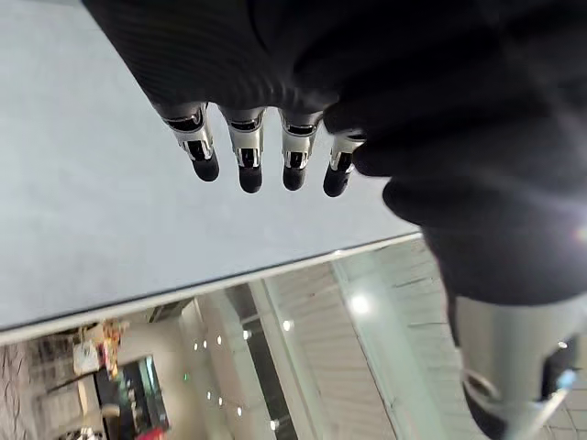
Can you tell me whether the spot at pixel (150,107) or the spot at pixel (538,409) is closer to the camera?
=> the spot at pixel (538,409)
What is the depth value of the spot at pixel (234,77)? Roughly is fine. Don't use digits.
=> eight centimetres
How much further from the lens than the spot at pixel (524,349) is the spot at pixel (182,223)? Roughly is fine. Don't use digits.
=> thirty-seven centimetres
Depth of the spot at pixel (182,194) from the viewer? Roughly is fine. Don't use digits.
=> forty-eight centimetres
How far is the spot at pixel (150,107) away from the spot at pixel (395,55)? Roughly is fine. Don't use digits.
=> fifty-eight centimetres
